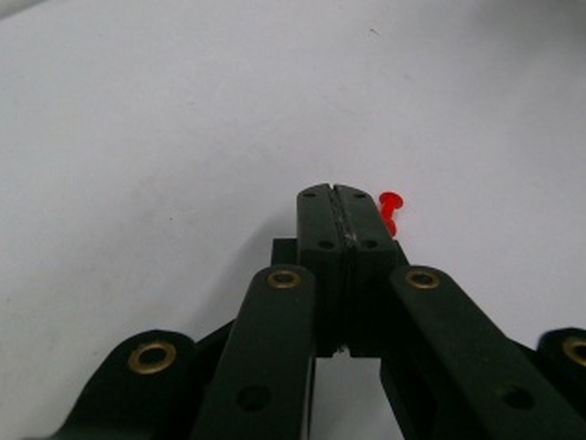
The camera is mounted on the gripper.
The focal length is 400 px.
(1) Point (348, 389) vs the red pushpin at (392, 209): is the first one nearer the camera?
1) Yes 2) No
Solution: 1) Yes
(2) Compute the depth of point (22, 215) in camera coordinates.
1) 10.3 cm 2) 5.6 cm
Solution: 1) 10.3 cm
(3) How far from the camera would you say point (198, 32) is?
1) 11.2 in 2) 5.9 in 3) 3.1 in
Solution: 2) 5.9 in
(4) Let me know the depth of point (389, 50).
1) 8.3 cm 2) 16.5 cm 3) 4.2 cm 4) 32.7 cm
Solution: 2) 16.5 cm
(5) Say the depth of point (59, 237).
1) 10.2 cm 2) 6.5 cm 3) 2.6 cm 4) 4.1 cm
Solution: 1) 10.2 cm
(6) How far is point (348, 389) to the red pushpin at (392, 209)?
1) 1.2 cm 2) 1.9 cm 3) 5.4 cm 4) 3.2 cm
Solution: 3) 5.4 cm
